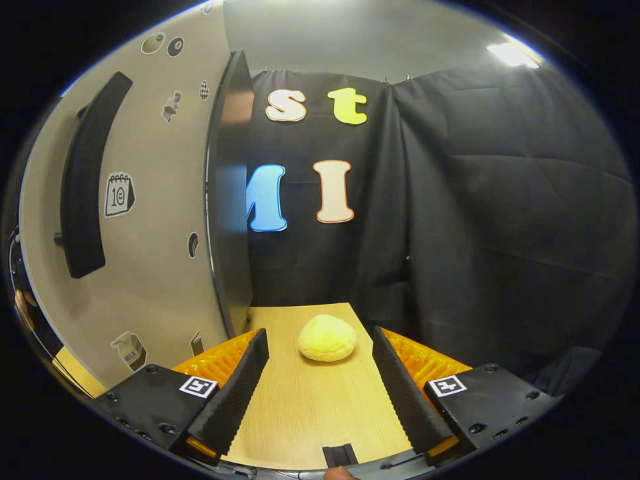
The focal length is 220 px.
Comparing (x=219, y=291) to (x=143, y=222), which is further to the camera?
(x=219, y=291)

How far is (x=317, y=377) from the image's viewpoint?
16.02 inches

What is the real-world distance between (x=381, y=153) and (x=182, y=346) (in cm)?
99.3

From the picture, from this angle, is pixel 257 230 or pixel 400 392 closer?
pixel 400 392

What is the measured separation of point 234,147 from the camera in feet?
1.45

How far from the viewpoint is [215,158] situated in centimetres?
32.0

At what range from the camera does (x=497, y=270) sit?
21.67 inches

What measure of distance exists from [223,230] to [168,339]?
26.5 cm

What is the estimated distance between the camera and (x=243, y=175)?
0.57 meters

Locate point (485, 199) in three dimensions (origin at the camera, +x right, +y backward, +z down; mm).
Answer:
(581, -573, -168)

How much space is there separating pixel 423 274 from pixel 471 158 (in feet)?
1.84

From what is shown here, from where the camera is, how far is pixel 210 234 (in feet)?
1.13

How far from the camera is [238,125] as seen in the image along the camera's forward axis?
17.45 inches

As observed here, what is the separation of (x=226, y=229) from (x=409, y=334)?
0.91m

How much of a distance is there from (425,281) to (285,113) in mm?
998

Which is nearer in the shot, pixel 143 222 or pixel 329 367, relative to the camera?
pixel 143 222

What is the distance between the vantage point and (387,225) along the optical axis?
2.918 feet

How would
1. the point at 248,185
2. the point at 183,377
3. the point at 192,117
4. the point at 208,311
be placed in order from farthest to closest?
1. the point at 248,185
2. the point at 208,311
3. the point at 192,117
4. the point at 183,377

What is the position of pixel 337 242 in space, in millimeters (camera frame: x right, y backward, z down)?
(71, -894, 11)

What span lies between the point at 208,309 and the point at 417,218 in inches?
31.77

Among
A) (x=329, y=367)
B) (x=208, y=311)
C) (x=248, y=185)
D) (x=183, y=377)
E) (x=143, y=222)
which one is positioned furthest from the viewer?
(x=248, y=185)

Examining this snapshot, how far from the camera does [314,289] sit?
90.5 centimetres

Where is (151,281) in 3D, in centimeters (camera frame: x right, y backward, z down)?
(-18.0, -17.2, 4.9)
